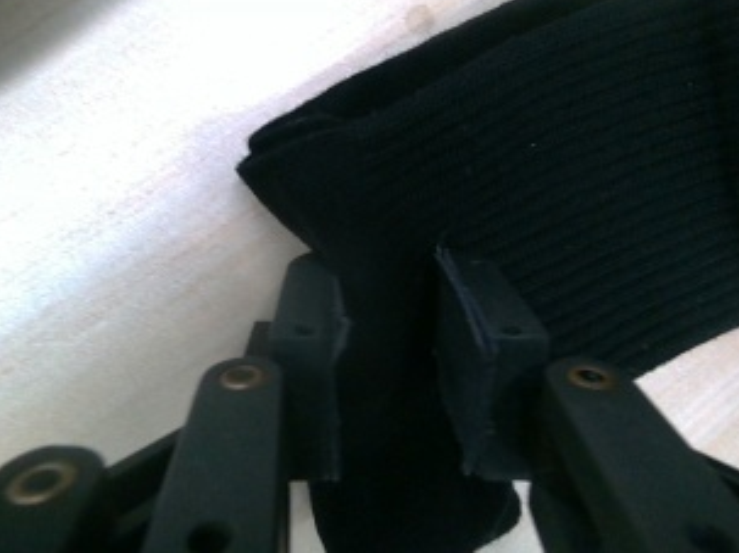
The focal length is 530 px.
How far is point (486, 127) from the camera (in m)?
0.088
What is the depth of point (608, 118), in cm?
9.1
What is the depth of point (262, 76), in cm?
10.7
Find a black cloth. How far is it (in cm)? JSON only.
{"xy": [601, 142], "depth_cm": 9.2}
